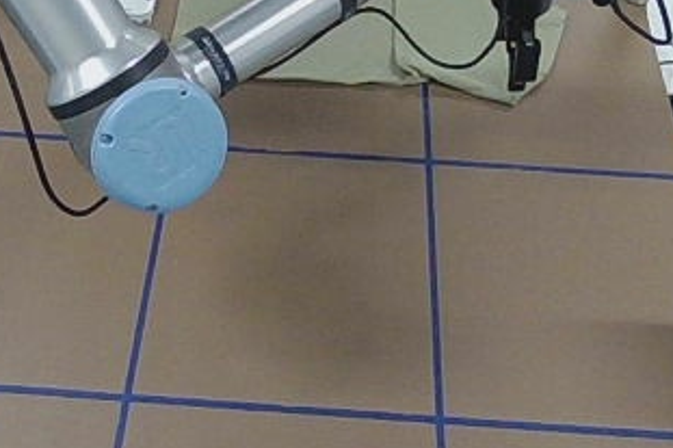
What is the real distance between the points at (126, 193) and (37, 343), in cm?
50.3
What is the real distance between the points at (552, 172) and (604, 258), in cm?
15.7
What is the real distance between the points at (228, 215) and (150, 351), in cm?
23.4
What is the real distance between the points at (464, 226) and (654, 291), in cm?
27.2
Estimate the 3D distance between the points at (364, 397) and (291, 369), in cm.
10.2
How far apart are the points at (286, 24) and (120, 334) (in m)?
0.49
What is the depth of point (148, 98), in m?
0.64
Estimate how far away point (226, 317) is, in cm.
109.0
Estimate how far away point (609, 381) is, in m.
1.04
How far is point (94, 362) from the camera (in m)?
1.06
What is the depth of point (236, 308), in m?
1.10
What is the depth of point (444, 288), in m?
1.12
